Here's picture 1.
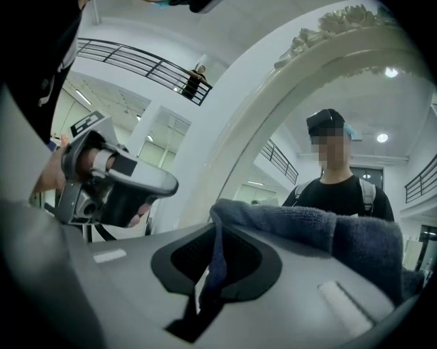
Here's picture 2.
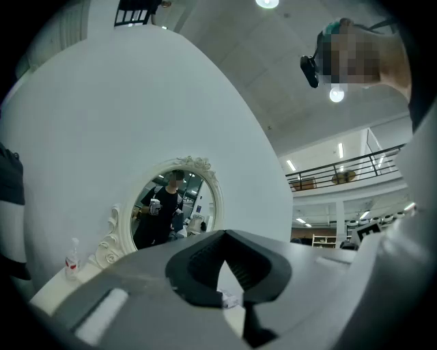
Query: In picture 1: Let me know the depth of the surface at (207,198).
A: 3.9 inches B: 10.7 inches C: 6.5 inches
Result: C
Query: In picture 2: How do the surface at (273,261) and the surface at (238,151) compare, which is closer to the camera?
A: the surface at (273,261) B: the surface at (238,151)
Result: A
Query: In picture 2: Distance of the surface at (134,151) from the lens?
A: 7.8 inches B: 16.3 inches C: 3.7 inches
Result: B
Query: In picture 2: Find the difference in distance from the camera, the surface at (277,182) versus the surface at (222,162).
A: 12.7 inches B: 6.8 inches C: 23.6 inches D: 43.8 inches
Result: C
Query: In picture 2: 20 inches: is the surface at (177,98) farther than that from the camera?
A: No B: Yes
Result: B
